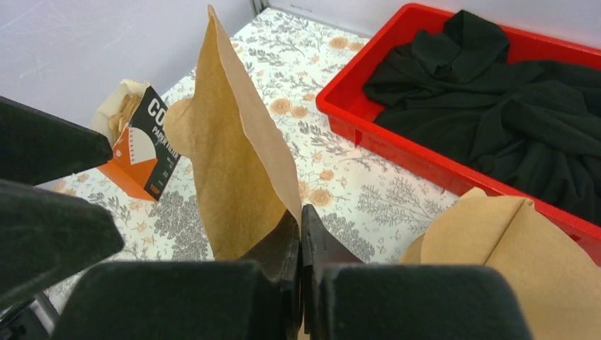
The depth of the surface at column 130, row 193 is 0.481 metres.
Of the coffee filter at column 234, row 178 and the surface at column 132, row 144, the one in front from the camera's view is the coffee filter at column 234, row 178.
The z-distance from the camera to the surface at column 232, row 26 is 0.751 metres.
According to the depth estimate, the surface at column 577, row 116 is 0.367 metres from the camera.
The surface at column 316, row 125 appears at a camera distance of 0.530 metres.
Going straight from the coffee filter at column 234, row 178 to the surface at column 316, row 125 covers 0.417 metres.
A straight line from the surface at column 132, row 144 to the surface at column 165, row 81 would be 0.309 metres long.
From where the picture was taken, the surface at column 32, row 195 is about 0.060 metres away.
